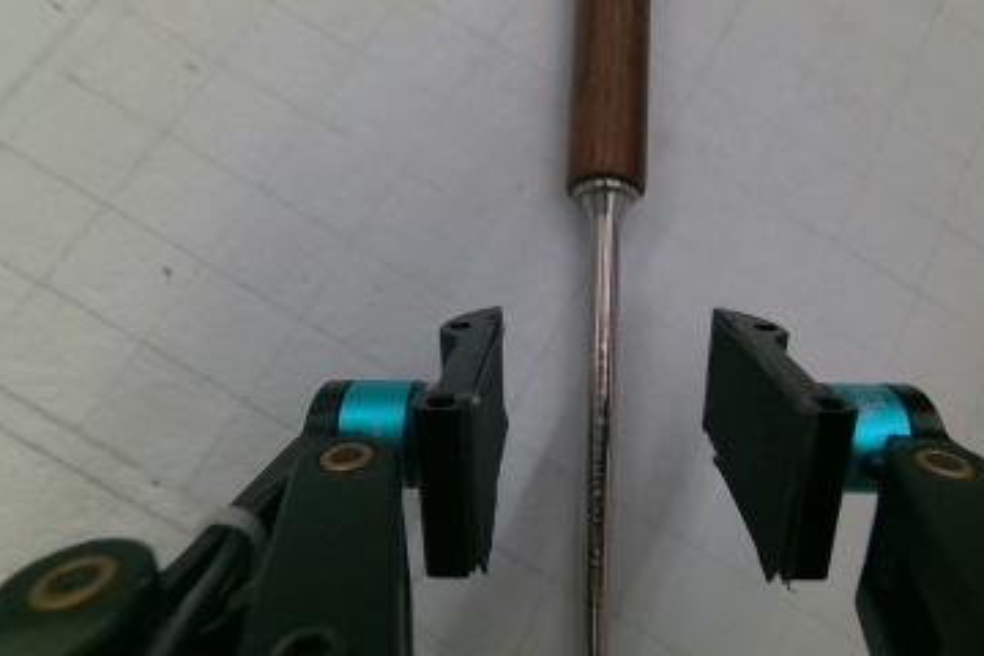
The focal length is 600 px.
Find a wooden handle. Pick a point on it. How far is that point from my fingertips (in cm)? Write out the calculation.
Where the fingertips would meet: at (600, 366), depth: about 11.4 cm
Wooden handle: at (610, 28), depth: about 12.7 cm
Ahead = object depth - fingertip depth = 12.7 - 11.4 = 1.3 cm
Right of the fingertips: about 0.4 cm
Down from the fingertips: about -7.1 cm
Total distance = sqrt(ahead^2 + right^2 + down^2) = sqrt(1.3^2 + 0.4^2 + (-7.1)^2) = 7.2 cm
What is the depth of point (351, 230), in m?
0.129
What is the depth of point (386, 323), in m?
0.126
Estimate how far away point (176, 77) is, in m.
0.130
